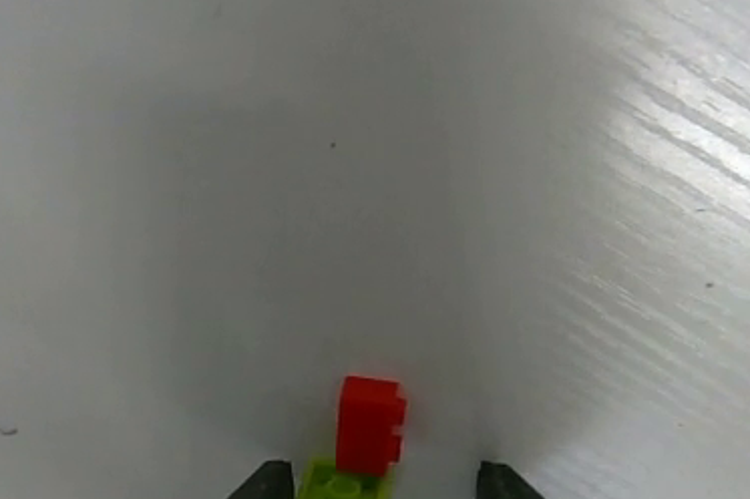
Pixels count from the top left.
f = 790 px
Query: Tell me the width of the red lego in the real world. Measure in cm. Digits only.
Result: 1.1
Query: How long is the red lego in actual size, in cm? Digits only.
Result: 1.8
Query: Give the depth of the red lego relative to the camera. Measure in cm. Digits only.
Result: 14.0
